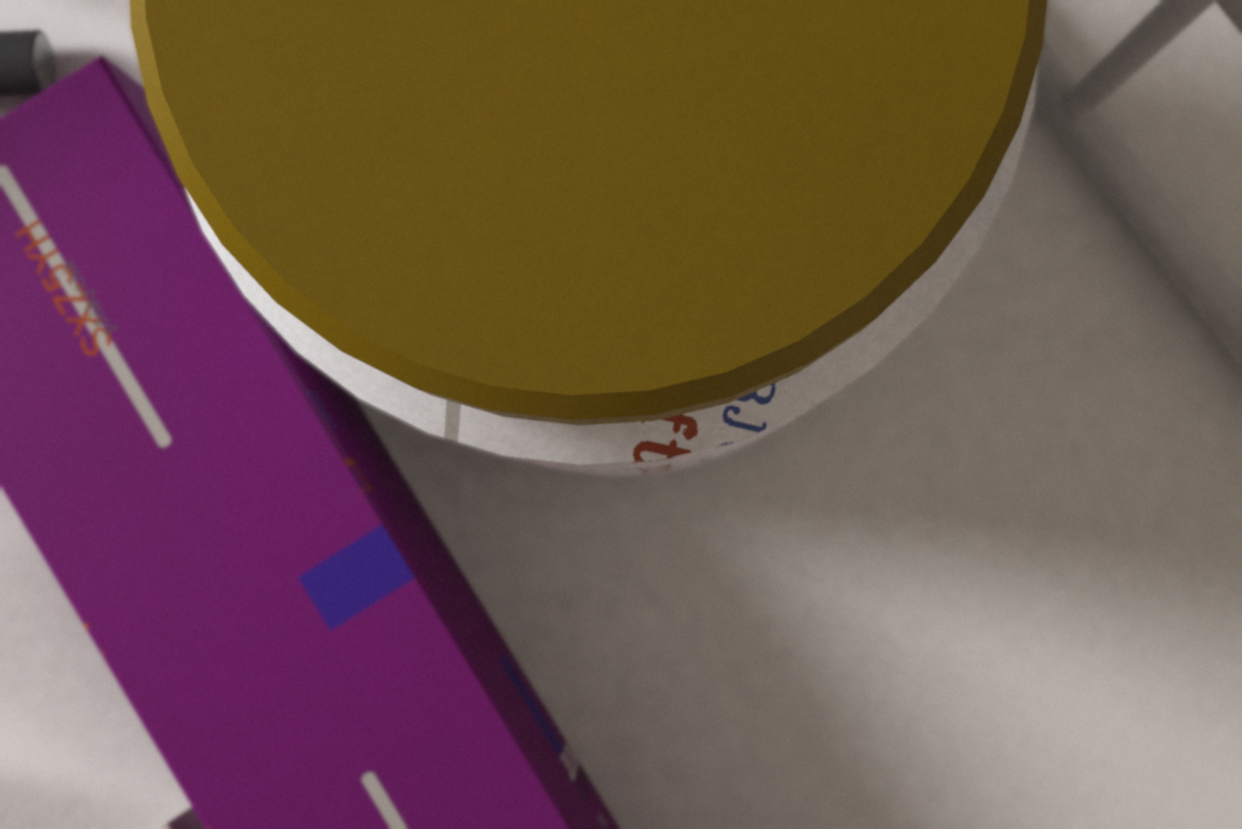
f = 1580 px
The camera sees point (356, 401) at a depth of 25.9 centimeters.
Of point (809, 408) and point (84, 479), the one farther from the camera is point (84, 479).
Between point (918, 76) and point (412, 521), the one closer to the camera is point (918, 76).
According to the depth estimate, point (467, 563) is 25.9 centimeters from the camera.
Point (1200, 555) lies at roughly 25.6 centimeters from the camera.
